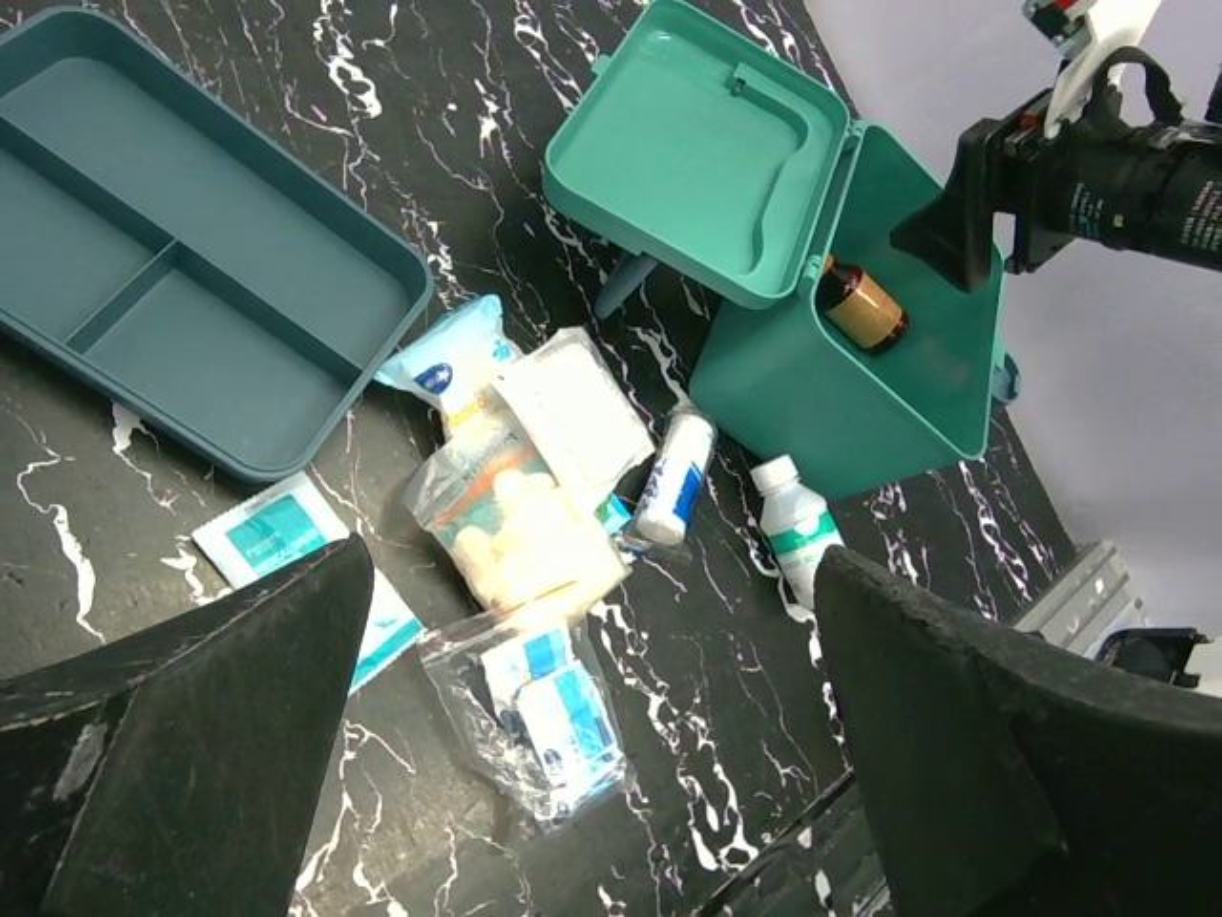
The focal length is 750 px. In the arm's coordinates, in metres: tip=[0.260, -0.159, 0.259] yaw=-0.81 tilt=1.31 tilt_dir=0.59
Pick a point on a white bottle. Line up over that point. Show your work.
White bottle: at (795, 520)
Where the gripper would land: (310, 673)
Offset right in the picture ≈ 0.277 m
Offset up in the picture ≈ 0.109 m
Picture right, in the arm's axes = (cos(yaw), sin(yaw)) = (cos(-0.81), sin(-0.81)) = (0.689, -0.724)
Picture up, in the arm's axes = (-sin(yaw), cos(yaw)) = (0.724, 0.689)
Move = offset right * picture right + offset up * picture up = 0.277 * (0.689, -0.724) + 0.109 * (0.724, 0.689) = (0.270, -0.125) m
Target = tip + move = (0.260, -0.159) + (0.270, -0.125) = (0.530, -0.284) m
Length of the move = sqrt(0.270^2 + (-0.125)^2) = 0.298 m
Already lined up (within 0.02 m)? 0.298 >= 0.02, so no
